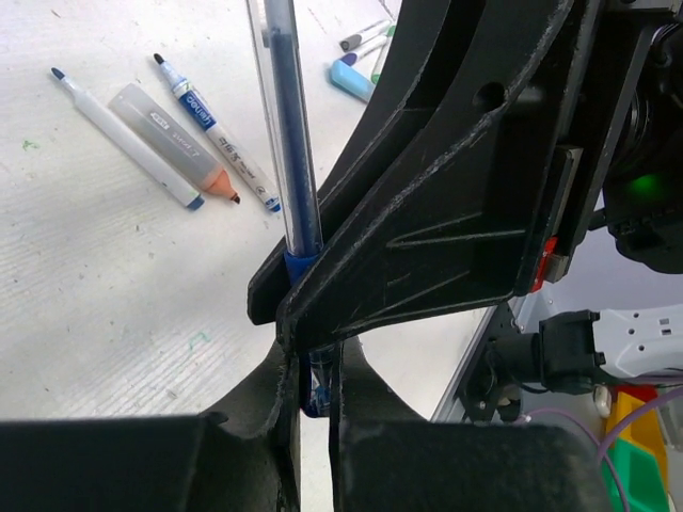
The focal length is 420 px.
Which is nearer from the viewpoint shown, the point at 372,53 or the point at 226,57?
the point at 226,57

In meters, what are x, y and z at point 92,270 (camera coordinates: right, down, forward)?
(-0.147, 0.006, 0.236)

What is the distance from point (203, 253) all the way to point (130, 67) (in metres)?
0.133

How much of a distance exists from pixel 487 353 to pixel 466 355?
26 millimetres

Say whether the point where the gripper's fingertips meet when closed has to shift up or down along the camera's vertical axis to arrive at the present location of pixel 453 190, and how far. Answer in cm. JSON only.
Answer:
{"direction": "up", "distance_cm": 4.3}

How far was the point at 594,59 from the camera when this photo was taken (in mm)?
118

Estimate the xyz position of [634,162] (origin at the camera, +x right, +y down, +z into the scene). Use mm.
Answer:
(123, -41, 176)

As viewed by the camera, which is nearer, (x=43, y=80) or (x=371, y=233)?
(x=371, y=233)

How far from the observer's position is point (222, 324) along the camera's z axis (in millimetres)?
289

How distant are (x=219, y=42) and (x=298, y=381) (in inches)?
12.68

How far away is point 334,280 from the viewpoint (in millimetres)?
102

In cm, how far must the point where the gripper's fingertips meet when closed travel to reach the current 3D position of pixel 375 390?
6.3

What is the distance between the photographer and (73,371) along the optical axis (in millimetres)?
220

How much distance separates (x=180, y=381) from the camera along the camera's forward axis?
261 mm

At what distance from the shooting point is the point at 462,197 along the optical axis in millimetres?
117

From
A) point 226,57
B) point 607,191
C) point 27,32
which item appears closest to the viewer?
point 607,191

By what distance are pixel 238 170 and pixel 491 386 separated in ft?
1.271

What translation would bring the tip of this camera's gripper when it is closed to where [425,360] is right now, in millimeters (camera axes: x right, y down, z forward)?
(94, 87, 314)

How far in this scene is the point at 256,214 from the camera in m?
0.331

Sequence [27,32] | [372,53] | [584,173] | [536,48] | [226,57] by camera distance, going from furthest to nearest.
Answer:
1. [372,53]
2. [226,57]
3. [27,32]
4. [584,173]
5. [536,48]

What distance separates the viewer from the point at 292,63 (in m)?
0.082

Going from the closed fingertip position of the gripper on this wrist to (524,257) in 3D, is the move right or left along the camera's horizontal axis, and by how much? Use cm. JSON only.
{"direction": "right", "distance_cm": 6.4}

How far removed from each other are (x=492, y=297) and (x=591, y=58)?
76 mm

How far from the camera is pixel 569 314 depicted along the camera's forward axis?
477 mm

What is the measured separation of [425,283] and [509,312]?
1.808 ft

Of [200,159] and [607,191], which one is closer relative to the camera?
[607,191]

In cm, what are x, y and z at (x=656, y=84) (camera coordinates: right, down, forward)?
(11.5, -6.5, 15.4)
